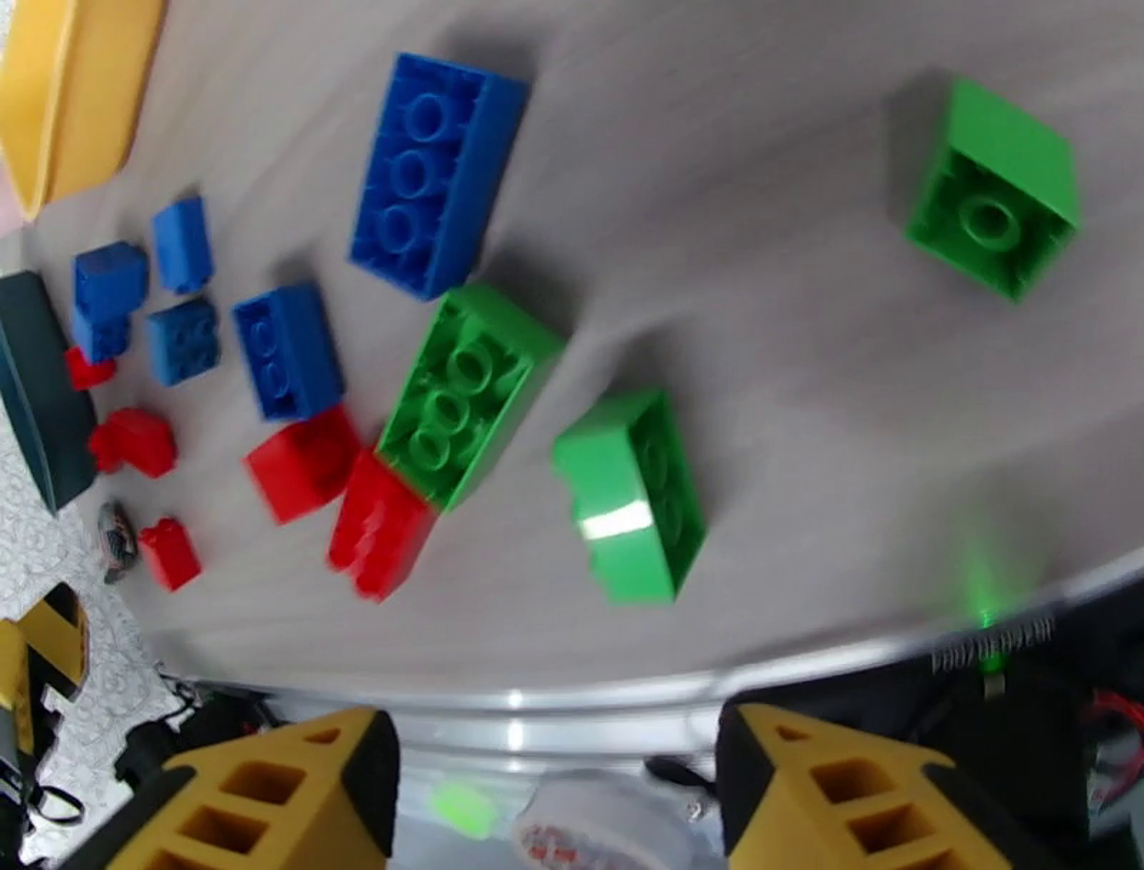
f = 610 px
Operator: A bar sliding in from the right side of the image would reach which one last, the green brick at pixel <486, 358> or the green lego at pixel <998, 206>?
Robot: the green brick
Operator: If a crop box centered on the green brick at pixel <486, 358> were slid until it was centered on the green lego at pixel <998, 206>, would it slide left or right?
Robot: right
